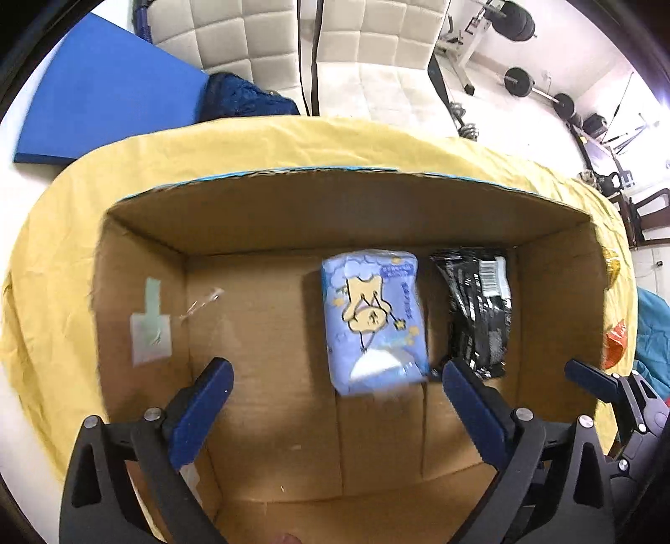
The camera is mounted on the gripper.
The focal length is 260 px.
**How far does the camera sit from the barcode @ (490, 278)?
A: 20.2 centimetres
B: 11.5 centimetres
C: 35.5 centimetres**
A: 20.2 centimetres

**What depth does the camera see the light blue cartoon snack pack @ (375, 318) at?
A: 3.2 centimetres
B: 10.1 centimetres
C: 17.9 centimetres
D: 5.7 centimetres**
C: 17.9 centimetres

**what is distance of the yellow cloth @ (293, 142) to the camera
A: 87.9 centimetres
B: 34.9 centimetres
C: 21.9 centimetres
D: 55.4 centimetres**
C: 21.9 centimetres

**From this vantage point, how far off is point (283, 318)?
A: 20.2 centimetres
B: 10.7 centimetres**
A: 20.2 centimetres

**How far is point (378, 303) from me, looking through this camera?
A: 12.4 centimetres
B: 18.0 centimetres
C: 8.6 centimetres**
B: 18.0 centimetres

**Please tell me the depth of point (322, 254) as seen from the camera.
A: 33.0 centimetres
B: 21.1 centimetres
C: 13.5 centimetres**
B: 21.1 centimetres

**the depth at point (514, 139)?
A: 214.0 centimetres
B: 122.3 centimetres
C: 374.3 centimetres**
B: 122.3 centimetres

